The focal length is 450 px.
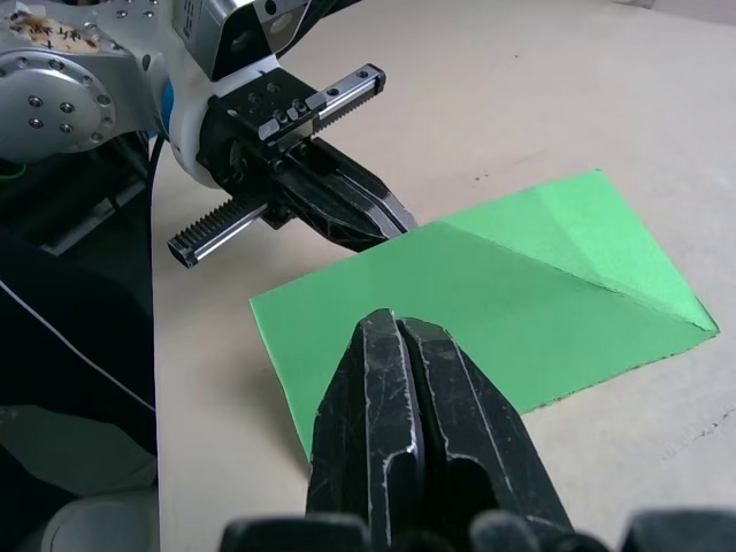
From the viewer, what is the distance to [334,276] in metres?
0.173

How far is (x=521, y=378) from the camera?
6.17 inches

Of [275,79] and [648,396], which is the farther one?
[275,79]

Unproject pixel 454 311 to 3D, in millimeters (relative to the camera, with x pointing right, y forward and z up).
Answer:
(32, 167, -14)

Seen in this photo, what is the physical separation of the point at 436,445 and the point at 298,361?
0.104 m

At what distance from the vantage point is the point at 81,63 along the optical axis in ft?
0.669

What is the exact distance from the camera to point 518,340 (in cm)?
16.1

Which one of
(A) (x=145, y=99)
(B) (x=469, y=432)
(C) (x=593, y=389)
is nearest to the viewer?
(B) (x=469, y=432)

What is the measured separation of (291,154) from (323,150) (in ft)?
0.047

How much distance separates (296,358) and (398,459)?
0.106m

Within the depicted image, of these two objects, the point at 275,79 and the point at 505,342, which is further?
the point at 275,79

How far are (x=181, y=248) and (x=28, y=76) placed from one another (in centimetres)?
11.2

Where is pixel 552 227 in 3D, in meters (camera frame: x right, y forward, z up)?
(0.074, 0.178, 0.019)

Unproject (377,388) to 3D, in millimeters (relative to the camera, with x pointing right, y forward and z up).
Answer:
(1, 66, -17)

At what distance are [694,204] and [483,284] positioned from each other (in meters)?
0.107

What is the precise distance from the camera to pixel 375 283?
0.172 metres

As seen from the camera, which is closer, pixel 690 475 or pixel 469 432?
pixel 469 432

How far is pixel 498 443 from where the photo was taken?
0.197 feet

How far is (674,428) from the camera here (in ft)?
0.450

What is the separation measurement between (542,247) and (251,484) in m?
0.147

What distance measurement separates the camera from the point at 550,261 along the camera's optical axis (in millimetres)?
171

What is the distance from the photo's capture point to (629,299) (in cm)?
16.3

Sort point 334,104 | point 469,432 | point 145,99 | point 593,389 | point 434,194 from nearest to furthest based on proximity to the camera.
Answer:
point 469,432, point 593,389, point 334,104, point 145,99, point 434,194
